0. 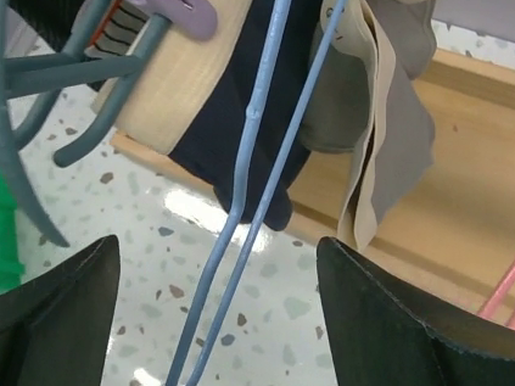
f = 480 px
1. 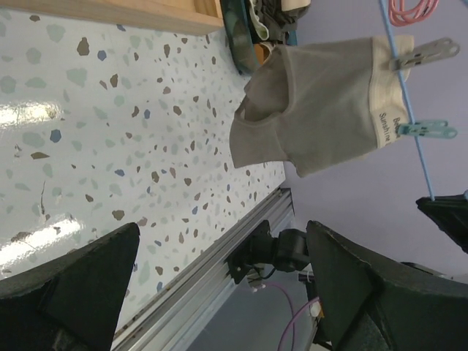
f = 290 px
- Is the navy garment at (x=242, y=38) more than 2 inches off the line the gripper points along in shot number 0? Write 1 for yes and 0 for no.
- 0
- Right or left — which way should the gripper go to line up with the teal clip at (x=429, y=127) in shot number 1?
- Right.
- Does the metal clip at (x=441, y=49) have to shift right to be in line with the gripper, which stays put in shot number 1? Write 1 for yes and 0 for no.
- 0
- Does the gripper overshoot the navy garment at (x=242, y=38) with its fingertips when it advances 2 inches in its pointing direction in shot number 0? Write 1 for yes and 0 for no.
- 0
